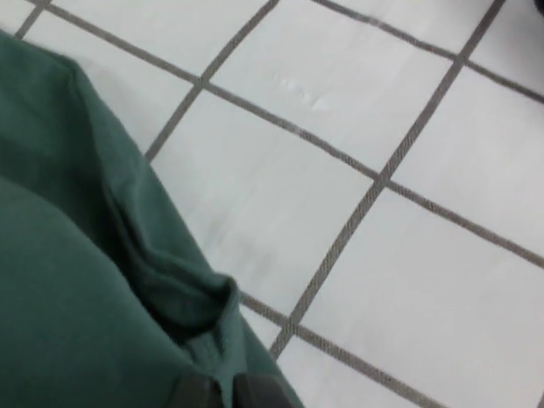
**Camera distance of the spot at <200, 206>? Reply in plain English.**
The distance between the lens and the spot at <200, 206> is 180 mm.

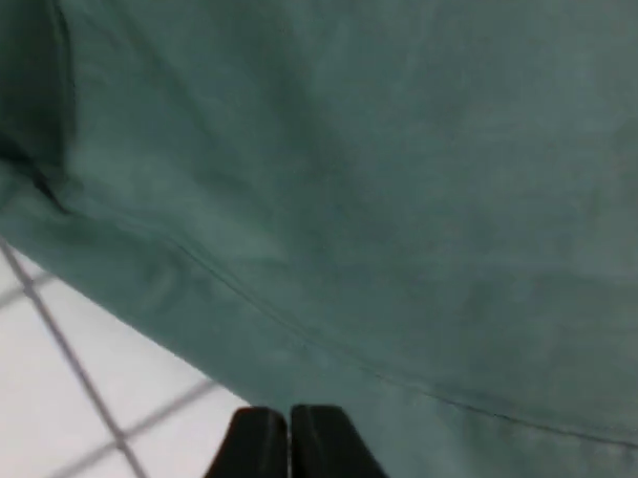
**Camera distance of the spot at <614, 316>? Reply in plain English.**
The distance between the lens and the spot at <614, 316> is 257 mm.

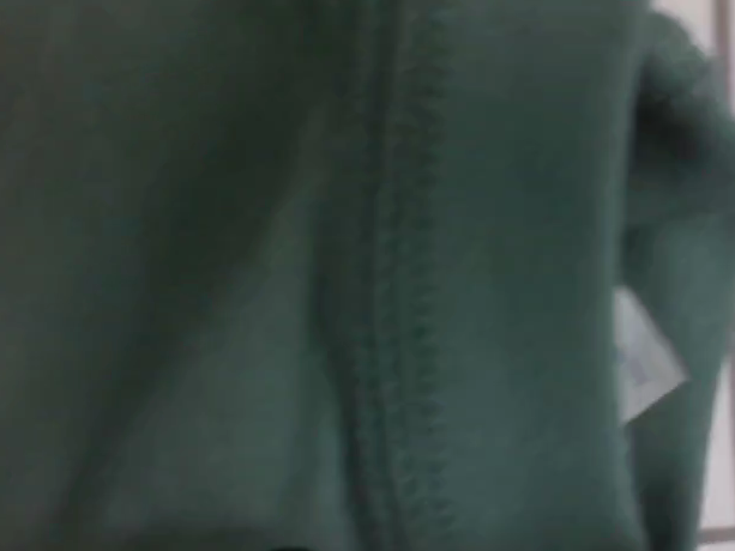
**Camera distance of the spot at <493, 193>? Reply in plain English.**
The distance between the lens and the spot at <493, 193> is 137 mm.

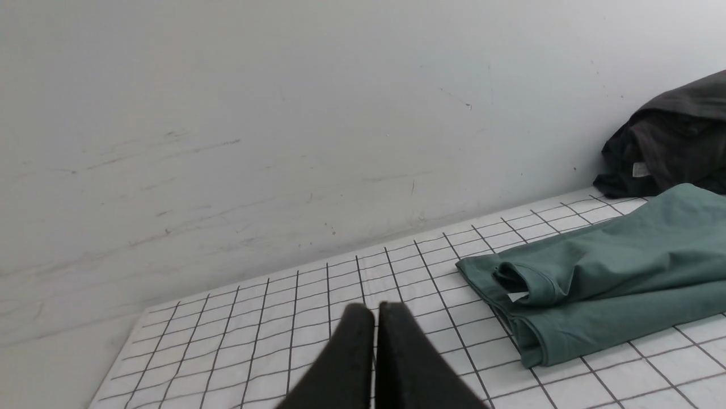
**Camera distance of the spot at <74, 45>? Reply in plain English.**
The distance between the lens and the spot at <74, 45> is 673 mm.

